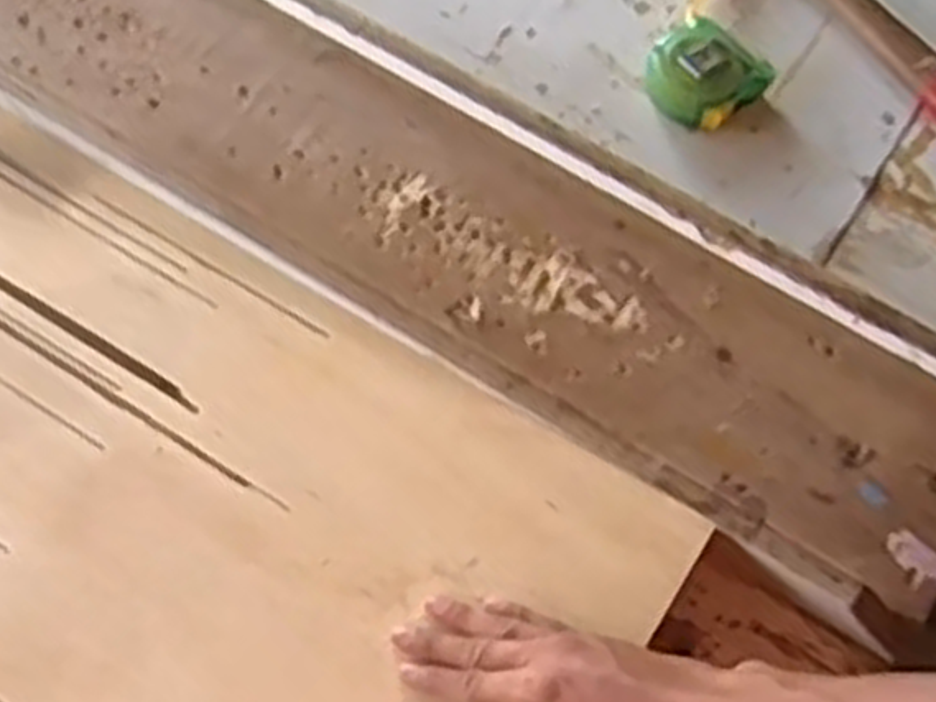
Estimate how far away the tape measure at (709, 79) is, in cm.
86.1
